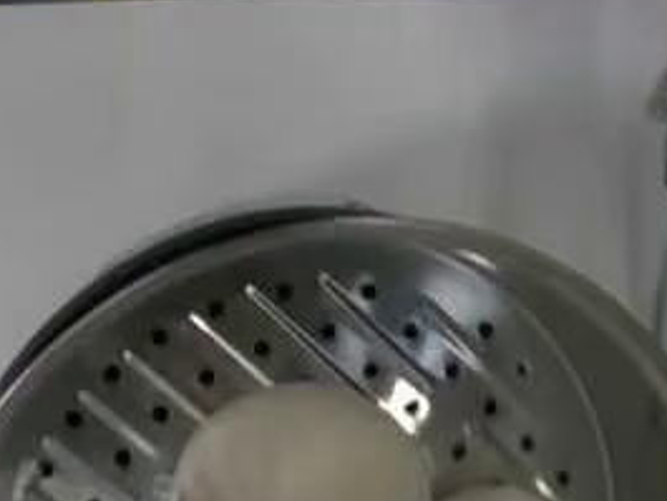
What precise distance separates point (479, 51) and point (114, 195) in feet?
0.751

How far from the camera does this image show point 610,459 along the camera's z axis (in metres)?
0.312

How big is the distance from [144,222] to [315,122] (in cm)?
11.3

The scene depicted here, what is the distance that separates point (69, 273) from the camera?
0.449m

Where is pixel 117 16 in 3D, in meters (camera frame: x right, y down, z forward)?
(-0.118, -0.126, 0.451)

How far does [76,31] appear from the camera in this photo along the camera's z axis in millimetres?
446

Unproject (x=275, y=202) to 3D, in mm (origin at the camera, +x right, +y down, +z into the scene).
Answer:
(-35, -27, 479)

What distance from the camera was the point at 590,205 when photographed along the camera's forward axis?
1.746ft

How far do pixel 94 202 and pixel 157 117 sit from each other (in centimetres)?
5.9

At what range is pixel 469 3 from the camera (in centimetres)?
50.2

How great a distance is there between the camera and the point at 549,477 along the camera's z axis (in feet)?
1.023

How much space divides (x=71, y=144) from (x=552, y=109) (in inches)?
11.22

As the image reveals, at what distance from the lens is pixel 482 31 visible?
0.505 meters

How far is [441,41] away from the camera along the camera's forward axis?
500mm

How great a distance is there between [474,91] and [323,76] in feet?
0.303

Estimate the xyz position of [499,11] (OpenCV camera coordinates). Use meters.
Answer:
(0.095, -0.138, 0.508)

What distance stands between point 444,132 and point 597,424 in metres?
0.238

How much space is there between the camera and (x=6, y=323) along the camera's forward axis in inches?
17.32
